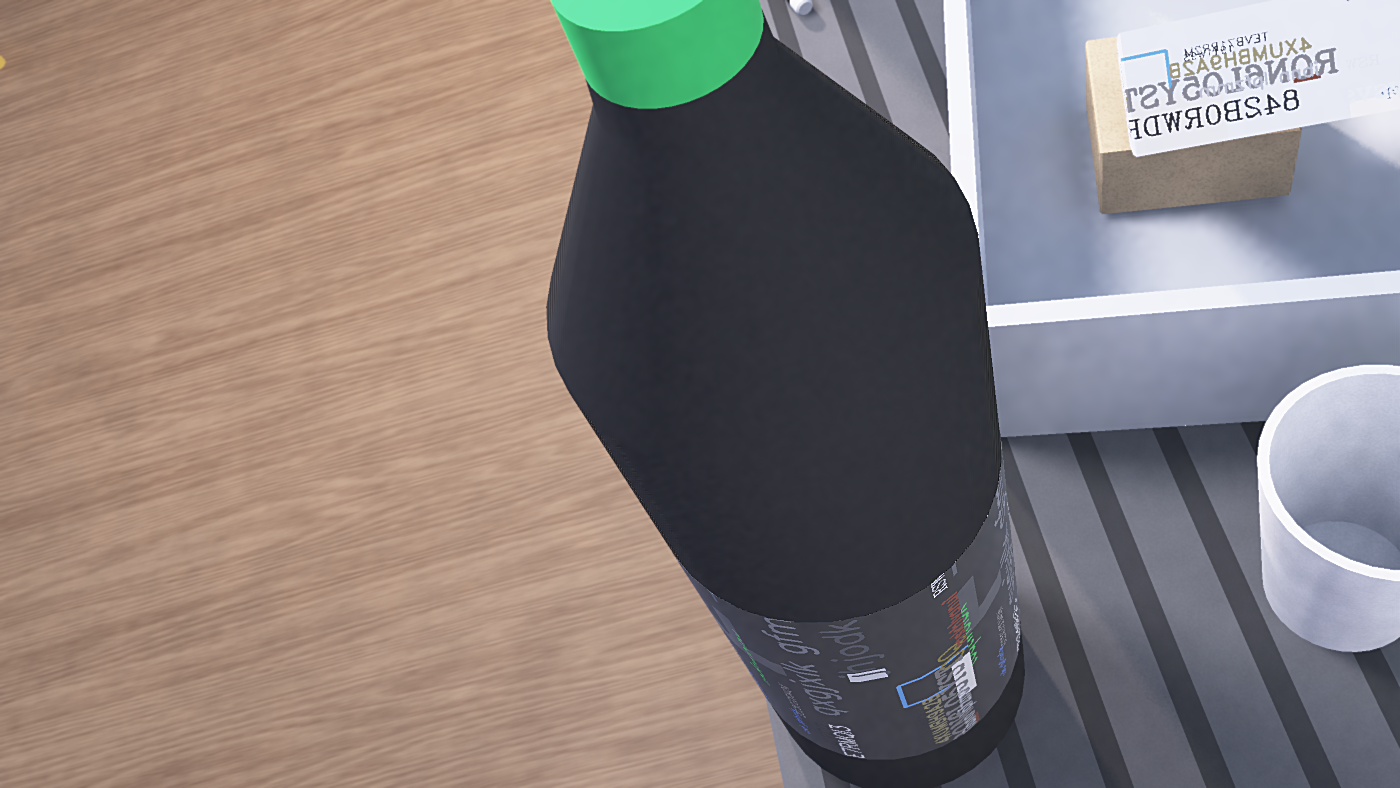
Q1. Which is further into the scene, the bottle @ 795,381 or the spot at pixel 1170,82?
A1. The spot at pixel 1170,82

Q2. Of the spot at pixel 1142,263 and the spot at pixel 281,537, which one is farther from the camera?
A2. The spot at pixel 281,537

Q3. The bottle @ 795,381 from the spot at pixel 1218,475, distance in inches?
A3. 11.2 inches

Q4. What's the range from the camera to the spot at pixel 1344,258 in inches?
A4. 18.8 inches

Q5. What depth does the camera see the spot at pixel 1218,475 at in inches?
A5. 17.7 inches

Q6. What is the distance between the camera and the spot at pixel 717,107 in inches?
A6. 7.7 inches

